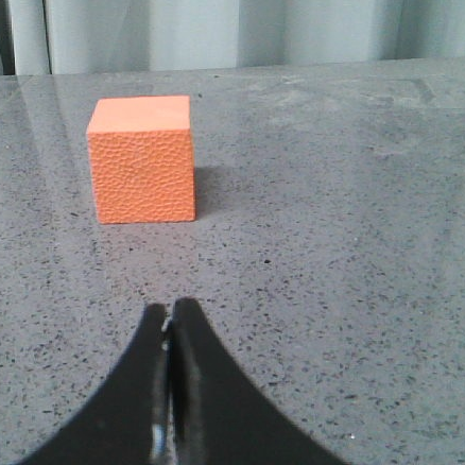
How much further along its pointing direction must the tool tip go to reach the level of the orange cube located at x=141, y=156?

18.8cm.

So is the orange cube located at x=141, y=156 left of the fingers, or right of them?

Left.

